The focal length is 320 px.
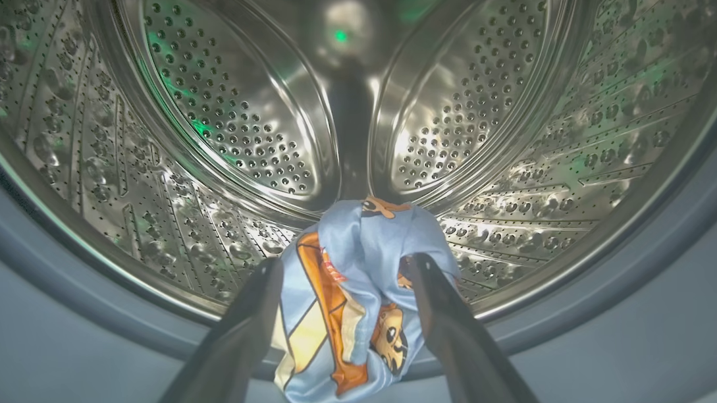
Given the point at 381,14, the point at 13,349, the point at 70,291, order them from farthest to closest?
1. the point at 381,14
2. the point at 70,291
3. the point at 13,349

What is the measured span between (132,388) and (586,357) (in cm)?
20.0

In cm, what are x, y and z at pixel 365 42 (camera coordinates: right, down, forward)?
(1.0, -17.8, 37.4)

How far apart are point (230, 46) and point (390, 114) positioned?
0.203m

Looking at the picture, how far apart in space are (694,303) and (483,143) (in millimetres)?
341

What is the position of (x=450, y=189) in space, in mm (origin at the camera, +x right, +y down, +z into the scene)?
(131, -16, 454)

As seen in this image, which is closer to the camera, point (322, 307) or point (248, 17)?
point (322, 307)

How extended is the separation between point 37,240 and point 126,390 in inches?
2.97

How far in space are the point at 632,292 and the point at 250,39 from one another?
407 millimetres

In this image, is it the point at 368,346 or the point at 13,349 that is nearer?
the point at 13,349

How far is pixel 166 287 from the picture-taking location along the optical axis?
0.169 meters

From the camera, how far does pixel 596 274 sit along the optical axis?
0.506 ft

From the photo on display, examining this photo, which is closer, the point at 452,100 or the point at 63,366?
the point at 63,366

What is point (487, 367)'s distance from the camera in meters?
0.061

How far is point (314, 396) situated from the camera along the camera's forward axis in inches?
6.21

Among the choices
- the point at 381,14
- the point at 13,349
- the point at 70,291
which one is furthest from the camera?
the point at 381,14

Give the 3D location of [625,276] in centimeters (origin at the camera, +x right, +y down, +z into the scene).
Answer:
(12.4, 3.4, 14.2)

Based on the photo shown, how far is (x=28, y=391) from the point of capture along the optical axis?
0.098 m

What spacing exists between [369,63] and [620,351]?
35.3cm

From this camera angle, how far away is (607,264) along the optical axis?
0.151 m

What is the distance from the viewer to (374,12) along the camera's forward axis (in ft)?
1.182

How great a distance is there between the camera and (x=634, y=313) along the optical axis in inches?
5.17

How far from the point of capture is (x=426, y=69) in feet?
1.295
